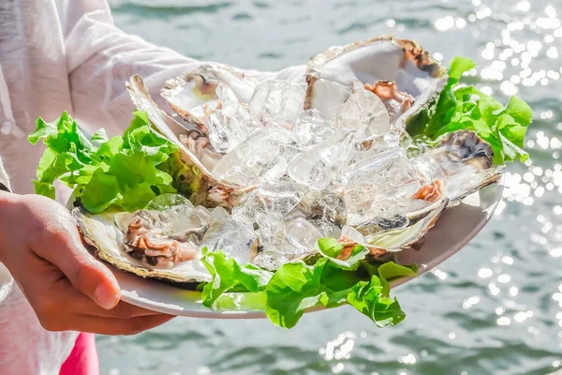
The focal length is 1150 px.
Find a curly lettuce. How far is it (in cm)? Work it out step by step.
Position in the image: (310, 285)
Edge pixels: (207, 283), (415, 276)
Apparent size = √((415 - 207)² + (283 - 276)²) = 208 px
True size ≈ 12.7 cm
Depth = focal length · true size / apparent size = 1150 · 12.7 / 208 = 70.2 cm
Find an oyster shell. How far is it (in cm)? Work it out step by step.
Position in the image: (160, 241)
Edge pixels: (80, 230), (256, 248)
Apparent size = √((256 - 80)² + (248 - 230)²) = 177 px
True size ≈ 11.5 cm
Depth = focal length · true size / apparent size = 1150 · 11.5 / 177 = 74.7 cm
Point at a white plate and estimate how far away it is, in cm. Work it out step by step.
Position in the image: (424, 258)
Edge pixels: (124, 300), (489, 218)
Apparent size = √((489 - 124)² + (300 - 218)²) = 374 px
True size ≈ 23.8 cm
Depth = focal length · true size / apparent size = 1150 · 23.8 / 374 = 73.2 cm
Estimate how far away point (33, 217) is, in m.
0.741
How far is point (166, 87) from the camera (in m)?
0.875
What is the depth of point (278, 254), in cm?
74.2
